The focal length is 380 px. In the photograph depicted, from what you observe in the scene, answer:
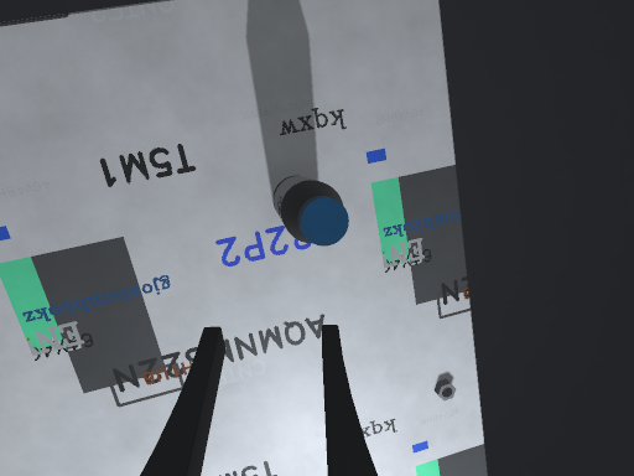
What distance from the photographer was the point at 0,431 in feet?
1.166

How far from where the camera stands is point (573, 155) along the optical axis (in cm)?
132.9

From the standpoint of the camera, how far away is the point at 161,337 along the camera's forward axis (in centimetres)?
36.5

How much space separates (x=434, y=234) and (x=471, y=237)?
101.4 centimetres

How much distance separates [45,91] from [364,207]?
291 mm

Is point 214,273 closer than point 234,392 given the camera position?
Yes

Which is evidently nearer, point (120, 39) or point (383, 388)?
point (120, 39)

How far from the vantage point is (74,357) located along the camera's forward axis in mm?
354

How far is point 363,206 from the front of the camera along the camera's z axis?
37.5cm

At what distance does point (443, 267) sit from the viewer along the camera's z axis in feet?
1.329

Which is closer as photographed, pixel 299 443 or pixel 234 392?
pixel 234 392

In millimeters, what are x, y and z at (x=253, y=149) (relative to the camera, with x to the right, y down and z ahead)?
(-58, -81, 345)

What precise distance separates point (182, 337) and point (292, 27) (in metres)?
0.304

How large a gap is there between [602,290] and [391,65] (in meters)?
1.570

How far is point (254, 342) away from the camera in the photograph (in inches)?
15.09

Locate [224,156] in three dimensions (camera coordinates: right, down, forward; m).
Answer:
(-0.084, -0.073, 0.342)

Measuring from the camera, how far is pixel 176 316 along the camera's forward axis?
0.364 m
